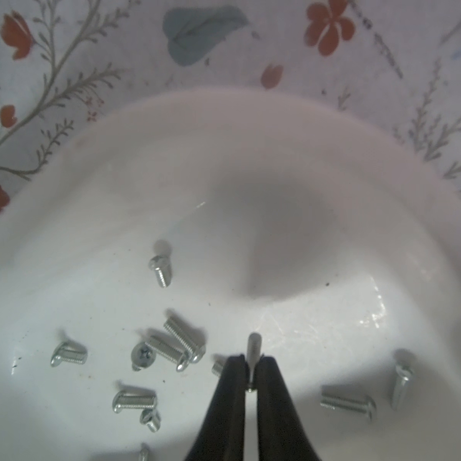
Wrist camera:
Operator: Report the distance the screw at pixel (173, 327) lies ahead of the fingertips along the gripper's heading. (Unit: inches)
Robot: The screw at pixel (173, 327) is 1.2 in ahead.
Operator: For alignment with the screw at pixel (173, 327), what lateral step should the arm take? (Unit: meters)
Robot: 0.039 m to the left, more or less.
